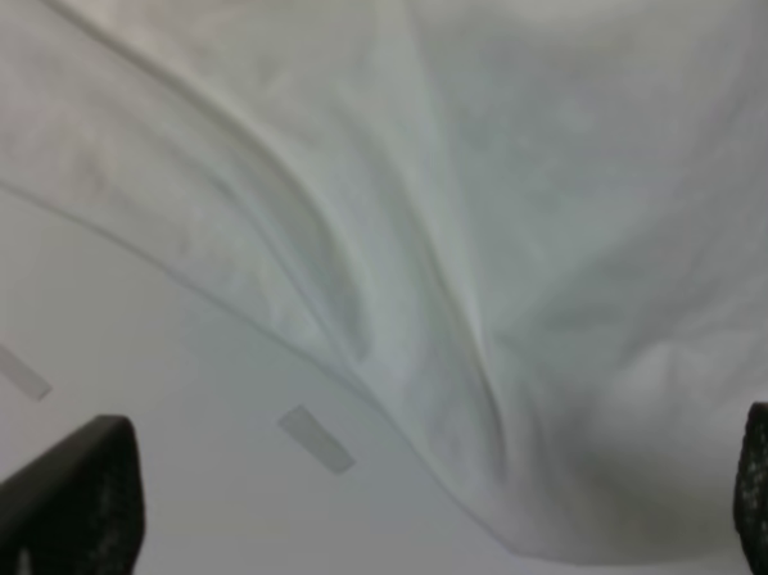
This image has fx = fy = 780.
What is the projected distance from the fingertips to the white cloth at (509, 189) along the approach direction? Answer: 12.4 cm
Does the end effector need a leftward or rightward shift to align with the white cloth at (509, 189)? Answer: Right
